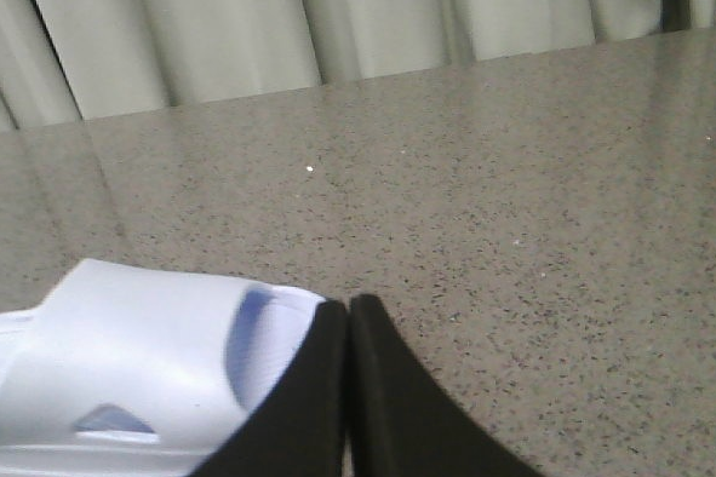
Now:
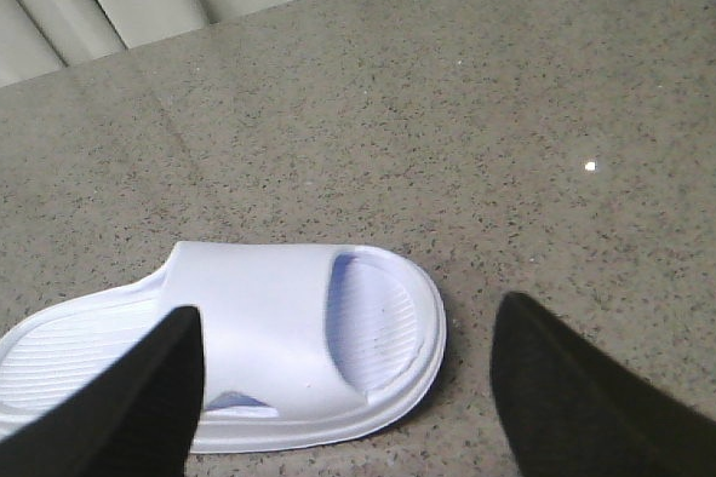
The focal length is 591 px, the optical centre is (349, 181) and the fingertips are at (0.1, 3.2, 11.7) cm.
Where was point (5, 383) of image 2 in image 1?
out of view
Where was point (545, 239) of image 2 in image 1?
[468, 300]
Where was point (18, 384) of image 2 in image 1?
out of view
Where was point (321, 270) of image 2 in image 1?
[231, 298]
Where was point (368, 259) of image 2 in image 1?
[286, 299]
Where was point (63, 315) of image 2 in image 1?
out of view
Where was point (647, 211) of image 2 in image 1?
[568, 282]
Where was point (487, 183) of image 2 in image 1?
[417, 250]
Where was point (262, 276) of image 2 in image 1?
[167, 295]
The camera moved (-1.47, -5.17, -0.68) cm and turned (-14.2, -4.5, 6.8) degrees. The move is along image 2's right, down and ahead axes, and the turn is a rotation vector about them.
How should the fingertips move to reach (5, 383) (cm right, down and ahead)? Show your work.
Same point in image 1: out of view, so can't triangulate
Estimated depth ≈ 30.4 cm
Right of the camera ≈ -17.5 cm
Down from the camera ≈ 10.3 cm
From the fingertips = (right, down, depth) − fingertips = (-17.5, 10.3, 30.4) − (0.1, 3.2, 11.7) = (-17.6, 7.1, 18.7) cm
Between the fingers? no
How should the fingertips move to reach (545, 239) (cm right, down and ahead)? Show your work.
Same point in image 1: (468, 300)
Lens distortion: small
Without the rotation = (468, 300) rotated by (14.2, 4.5, -6.8) degrees = (520, 135)
Shift in y = 135 − 239 = -104 px
Pixels from centre = 135 − 181 = -46 px
Depth = (focal length × move down − pixels from centre × move ahead) ÷ shift = (591 × (-5.17) − (-46) × (-0.68)) ÷ (-104) = (-3055.47 − 31.28) ÷ (-104) = -3086.75 ÷ (-104) = 29.7 cm
Right of the camera = (x − centre x) × depth ÷ focal length = (545 − 349) × 29.7 ÷ 591 = 9.8 cm
Down from the camera = (y − centre y) × depth ÷ focal length = (239 − 181) × 29.7 ÷ 591 = 2.9 cm
From the fingertips = (right, down, depth) − fingertips = (9.8, 2.9, 29.7) − (0.1, 3.2, 11.7) = (9.7, -0.3, 18.0) cm
Between the fingers? no
